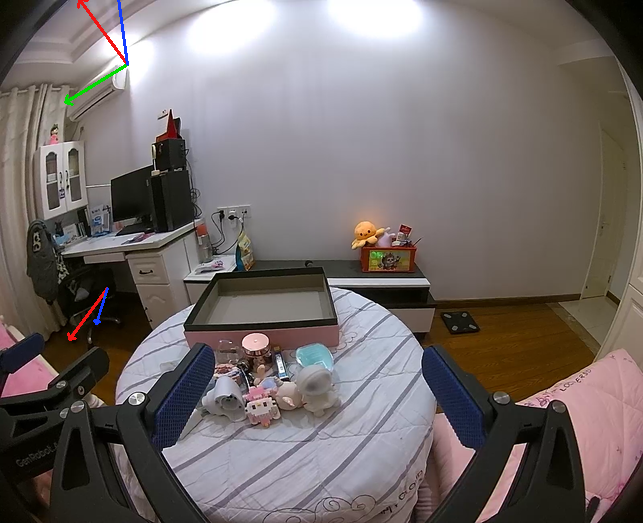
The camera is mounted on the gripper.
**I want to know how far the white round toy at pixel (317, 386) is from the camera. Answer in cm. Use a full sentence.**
From the viewpoint of this photo, the white round toy at pixel (317, 386) is 28.9 cm away.

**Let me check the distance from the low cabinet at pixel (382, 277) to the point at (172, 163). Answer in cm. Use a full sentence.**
distance from the low cabinet at pixel (382, 277) to the point at (172, 163) is roughly 144.8 cm

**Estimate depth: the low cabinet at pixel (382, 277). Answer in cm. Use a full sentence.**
The camera sees the low cabinet at pixel (382, 277) at a depth of 139.1 cm.

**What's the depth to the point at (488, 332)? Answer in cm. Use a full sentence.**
The point at (488, 332) appears at a camera distance of 141.9 cm.

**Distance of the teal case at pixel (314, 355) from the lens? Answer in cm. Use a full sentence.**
The teal case at pixel (314, 355) is at a depth of 36.3 cm.

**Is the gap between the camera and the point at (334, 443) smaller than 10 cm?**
nope

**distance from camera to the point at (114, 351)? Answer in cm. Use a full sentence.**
The point at (114, 351) appears at a camera distance of 129.4 cm.

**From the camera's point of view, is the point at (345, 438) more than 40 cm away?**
nope

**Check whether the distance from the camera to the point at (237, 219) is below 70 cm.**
nope

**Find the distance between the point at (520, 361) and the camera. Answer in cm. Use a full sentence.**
The point at (520, 361) is at a depth of 111.9 cm.

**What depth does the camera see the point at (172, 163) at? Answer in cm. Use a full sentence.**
The range from the camera to the point at (172, 163) is 121.9 cm.

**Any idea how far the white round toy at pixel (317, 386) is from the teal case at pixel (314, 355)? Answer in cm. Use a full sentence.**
The 3D distance between the white round toy at pixel (317, 386) and the teal case at pixel (314, 355) comes to 7.6 cm.

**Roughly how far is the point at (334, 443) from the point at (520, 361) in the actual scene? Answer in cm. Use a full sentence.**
The Euclidean distance from the point at (334, 443) to the point at (520, 361) measures 158.8 cm.

